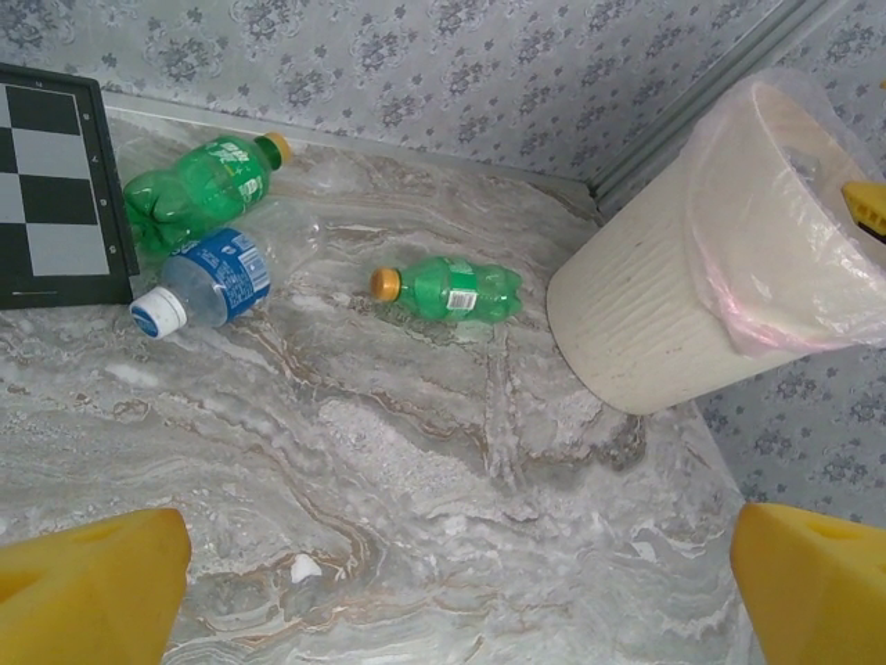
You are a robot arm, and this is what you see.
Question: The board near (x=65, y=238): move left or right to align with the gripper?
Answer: Right.

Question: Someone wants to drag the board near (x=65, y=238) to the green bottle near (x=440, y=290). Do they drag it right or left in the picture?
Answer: Right.

